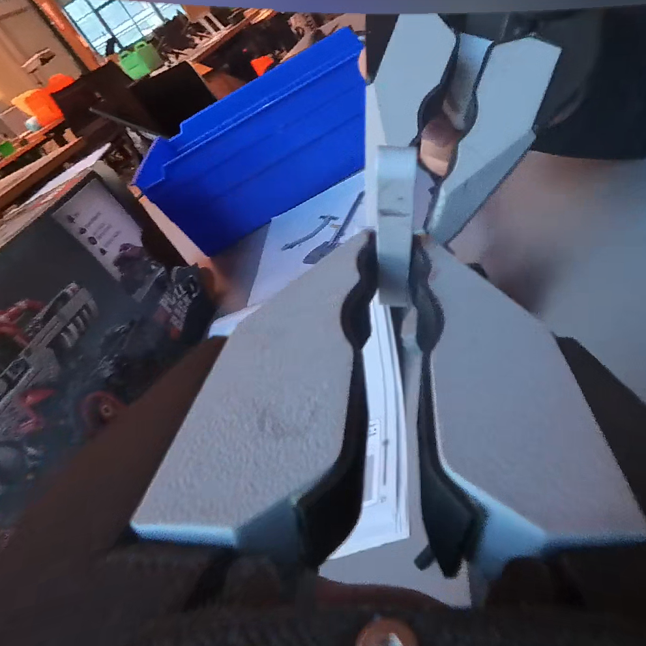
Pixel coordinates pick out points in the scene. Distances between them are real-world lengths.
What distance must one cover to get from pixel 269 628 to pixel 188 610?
1.2 centimetres

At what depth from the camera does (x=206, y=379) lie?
0.090 meters

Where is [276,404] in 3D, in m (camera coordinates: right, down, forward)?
(-0.006, 0.012, 0.084)

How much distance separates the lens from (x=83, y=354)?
336 mm

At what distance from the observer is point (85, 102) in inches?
174.63

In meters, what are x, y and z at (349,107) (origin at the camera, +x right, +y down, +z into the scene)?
(0.029, -0.210, 0.494)

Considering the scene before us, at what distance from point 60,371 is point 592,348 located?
0.928 feet

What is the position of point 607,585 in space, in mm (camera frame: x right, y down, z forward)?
(32, 29, 57)

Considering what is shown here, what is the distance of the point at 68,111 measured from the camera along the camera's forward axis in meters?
4.491

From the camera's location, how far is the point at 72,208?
0.364 metres

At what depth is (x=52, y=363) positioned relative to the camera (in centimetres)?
31.9

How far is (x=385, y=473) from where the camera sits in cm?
23.9

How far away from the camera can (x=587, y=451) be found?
0.071 meters

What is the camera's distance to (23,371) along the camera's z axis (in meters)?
0.303
